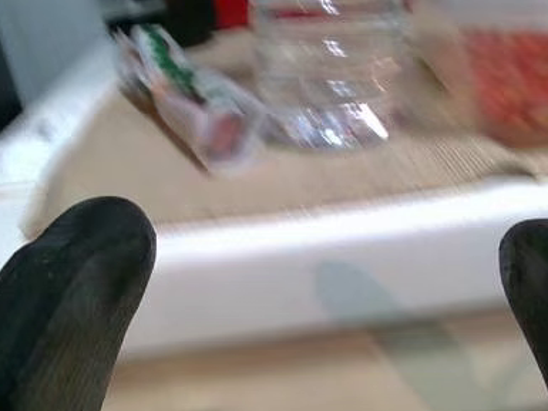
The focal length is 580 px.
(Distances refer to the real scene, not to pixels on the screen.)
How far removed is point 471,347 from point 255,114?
4.77 inches

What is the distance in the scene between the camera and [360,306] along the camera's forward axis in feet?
0.627

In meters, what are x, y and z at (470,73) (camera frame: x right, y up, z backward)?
(0.071, 0.048, -0.208)

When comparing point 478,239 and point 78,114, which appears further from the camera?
point 78,114

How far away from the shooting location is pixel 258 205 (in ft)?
0.663

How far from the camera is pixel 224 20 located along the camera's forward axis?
1.616ft

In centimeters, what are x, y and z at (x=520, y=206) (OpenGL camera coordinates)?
(7.9, -0.1, -18.4)

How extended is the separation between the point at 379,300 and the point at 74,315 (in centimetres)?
13.4

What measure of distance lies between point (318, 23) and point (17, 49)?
1.988ft

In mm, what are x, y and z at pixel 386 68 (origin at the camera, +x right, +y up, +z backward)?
(43, 53, -222)

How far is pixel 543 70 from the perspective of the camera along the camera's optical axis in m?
0.191

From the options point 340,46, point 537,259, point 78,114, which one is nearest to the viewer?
point 537,259

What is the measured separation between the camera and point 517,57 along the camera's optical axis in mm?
191

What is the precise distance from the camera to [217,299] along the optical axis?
0.186 metres

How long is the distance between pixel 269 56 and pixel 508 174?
0.319 feet

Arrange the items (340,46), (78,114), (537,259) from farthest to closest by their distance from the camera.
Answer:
1. (78,114)
2. (340,46)
3. (537,259)

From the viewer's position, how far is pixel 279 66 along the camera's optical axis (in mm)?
220

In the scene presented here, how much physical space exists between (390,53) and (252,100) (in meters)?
0.057

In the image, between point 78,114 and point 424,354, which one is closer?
point 424,354

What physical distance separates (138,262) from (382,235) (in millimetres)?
104

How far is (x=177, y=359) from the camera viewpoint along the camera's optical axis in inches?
8.19

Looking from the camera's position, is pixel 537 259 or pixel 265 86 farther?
pixel 265 86

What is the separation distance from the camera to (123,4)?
2.241ft
